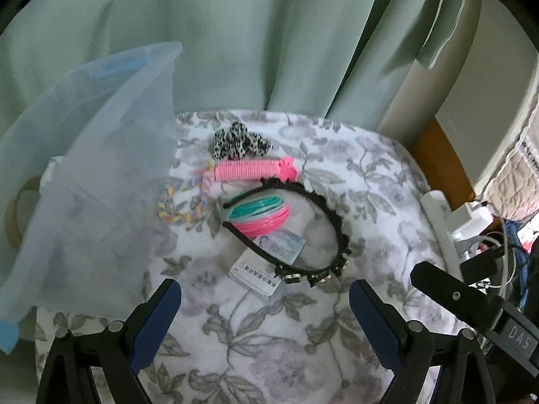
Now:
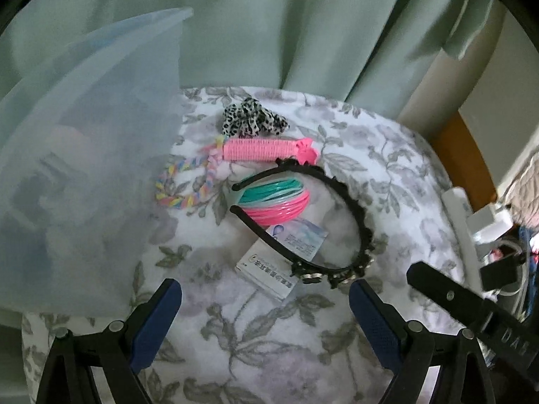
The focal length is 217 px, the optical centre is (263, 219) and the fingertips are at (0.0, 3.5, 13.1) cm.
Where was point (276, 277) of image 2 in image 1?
[263, 279]
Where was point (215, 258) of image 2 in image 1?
[212, 266]
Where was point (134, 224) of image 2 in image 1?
[140, 239]
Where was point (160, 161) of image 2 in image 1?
[160, 183]
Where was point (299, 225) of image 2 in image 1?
[281, 234]
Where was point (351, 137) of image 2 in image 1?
[330, 151]
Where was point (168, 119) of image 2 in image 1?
[165, 144]
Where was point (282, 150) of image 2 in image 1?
[266, 169]
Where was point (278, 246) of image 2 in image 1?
[263, 253]
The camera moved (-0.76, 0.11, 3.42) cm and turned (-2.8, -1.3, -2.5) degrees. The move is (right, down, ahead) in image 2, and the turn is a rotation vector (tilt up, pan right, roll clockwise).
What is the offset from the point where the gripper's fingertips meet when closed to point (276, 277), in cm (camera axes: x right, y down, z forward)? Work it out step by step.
Match in image 1: (263, 279)
Lens distortion: too large to triangulate
Depth ~ 15.7 cm
Right of the camera = (x - centre x) * depth / focal length = (276 - 263) * 15.7 / 217 = 0.9 cm
Down from the camera = (y - centre y) * depth / focal length = (277 - 219) * 15.7 / 217 = 4.2 cm
From the fingertips = (right, down, depth) - fingertips = (0.9, 4.2, 15.7) - (0.0, 3.5, 13.1) = (0.9, 0.7, 2.6) cm
Is that point where the fingertips would close? no
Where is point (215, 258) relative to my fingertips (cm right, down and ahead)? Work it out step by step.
Match in image 1: (212, 266)
Lens distortion: small
With the camera's turn undone = (212, 266) rotated by (2.8, 1.3, 2.5) degrees = (216, 253)
Parallax in y = 253 - 258 = -5 px, too small to triangulate
Depth ~ 18.6 cm
Right of the camera = (x - centre x) * depth / focal length = (215 - 263) * 18.6 / 217 = -4.1 cm
Down from the camera = (y - centre y) * depth / focal length = (258 - 219) * 18.6 / 217 = 3.3 cm
From the fingertips = (right, down, depth) - fingertips = (-4.1, 3.3, 18.6) - (0.0, 3.5, 13.1) = (-4.1, -0.2, 5.5) cm
Is that point where the fingertips would close? no
